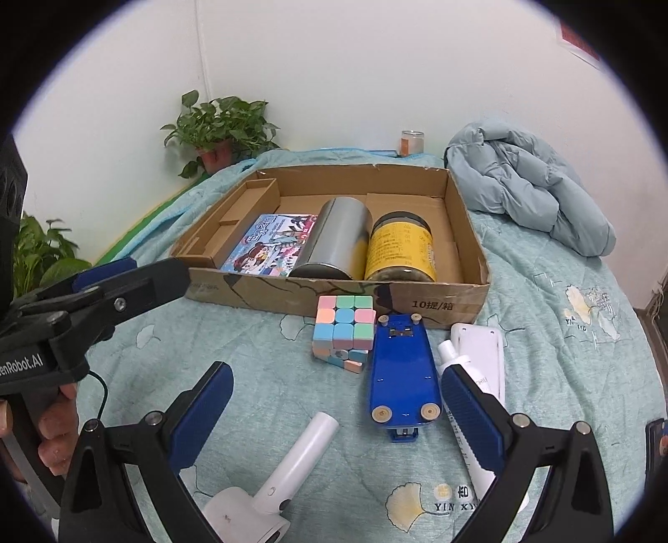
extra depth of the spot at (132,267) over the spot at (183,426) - 0.034 m
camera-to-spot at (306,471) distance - 0.190 m
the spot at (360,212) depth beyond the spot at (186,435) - 0.315 m
